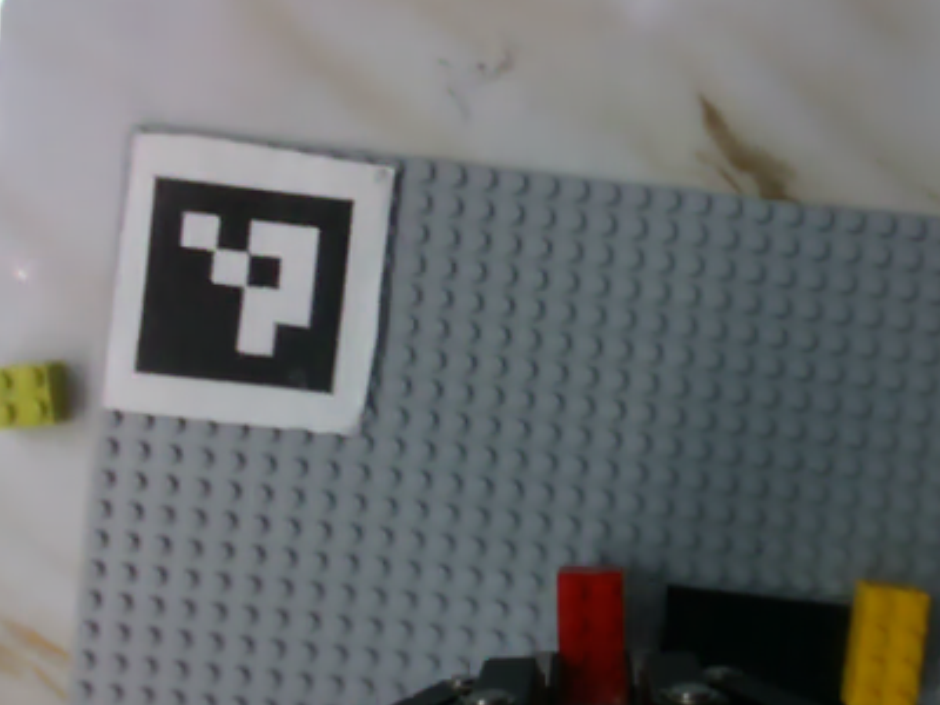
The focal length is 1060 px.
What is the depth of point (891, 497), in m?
0.28
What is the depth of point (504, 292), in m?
0.28
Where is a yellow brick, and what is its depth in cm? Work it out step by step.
Position in the image: (891, 609)
Edge pixels: (849, 646), (921, 655)
Apparent span = sqrt((921 - 849)^2 + (655 - 646)^2) = 73 px
True span: about 1.8 cm
Distance from the camera = focal length * true span / apparent span = 1060 * 1.8 / 73 = 26.1 cm
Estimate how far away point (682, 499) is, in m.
0.28
